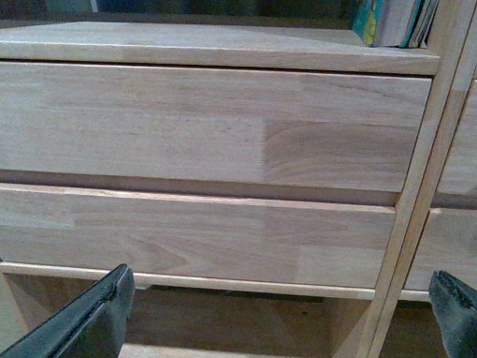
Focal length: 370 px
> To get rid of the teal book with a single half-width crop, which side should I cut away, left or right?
right
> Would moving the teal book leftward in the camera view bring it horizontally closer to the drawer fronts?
yes
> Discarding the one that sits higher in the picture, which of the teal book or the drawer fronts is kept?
the drawer fronts
